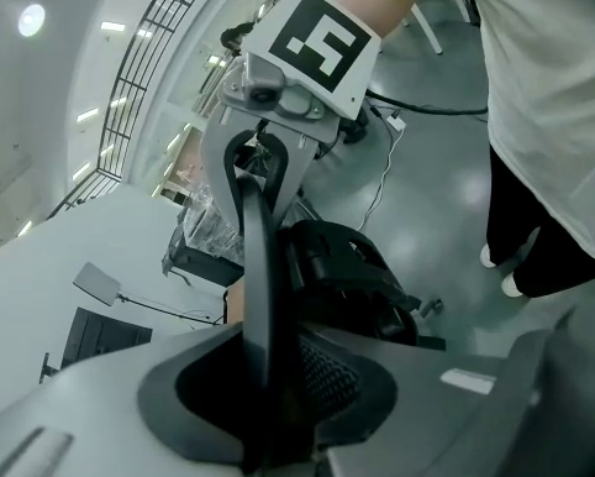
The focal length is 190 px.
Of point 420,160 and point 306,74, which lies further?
point 420,160

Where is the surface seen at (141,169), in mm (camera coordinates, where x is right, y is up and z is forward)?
(-3992, 1793, 3596)

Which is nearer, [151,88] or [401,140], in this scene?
[401,140]

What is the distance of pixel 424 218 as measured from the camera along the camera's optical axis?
1.11 metres

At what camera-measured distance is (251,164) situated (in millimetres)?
1892

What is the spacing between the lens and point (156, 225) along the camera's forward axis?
2110 mm

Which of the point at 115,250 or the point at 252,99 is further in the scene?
the point at 115,250

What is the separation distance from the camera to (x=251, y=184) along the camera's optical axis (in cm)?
16.1

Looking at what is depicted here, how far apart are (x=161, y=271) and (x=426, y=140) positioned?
278.4 cm

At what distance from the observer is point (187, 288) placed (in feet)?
5.98

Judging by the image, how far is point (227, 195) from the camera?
0.15m

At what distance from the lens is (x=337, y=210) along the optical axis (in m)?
1.68

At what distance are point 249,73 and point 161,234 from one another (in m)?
2.67

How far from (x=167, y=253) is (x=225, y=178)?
6.512 ft

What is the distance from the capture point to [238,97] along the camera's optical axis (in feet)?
0.37

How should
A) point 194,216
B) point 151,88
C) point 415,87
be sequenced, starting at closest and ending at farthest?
point 194,216 < point 415,87 < point 151,88

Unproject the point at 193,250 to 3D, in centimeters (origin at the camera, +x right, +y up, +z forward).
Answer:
(-91.9, -11.2, 148.0)

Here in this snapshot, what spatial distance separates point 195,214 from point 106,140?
4900mm

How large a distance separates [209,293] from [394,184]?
216.0 centimetres

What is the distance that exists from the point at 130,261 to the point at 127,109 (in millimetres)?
3889

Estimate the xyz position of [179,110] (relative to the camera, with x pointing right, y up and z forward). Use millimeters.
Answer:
(-2367, 2700, 2885)

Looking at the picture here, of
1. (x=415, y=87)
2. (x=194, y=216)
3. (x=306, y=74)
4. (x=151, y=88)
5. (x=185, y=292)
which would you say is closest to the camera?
(x=306, y=74)

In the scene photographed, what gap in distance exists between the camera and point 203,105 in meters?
4.18
